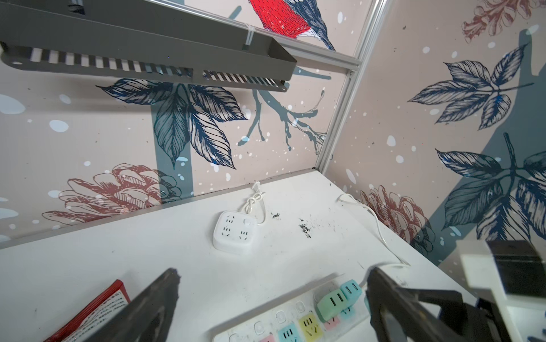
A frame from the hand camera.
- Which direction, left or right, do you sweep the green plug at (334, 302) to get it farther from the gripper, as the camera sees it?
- Right.
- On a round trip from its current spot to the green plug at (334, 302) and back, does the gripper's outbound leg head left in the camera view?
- No.
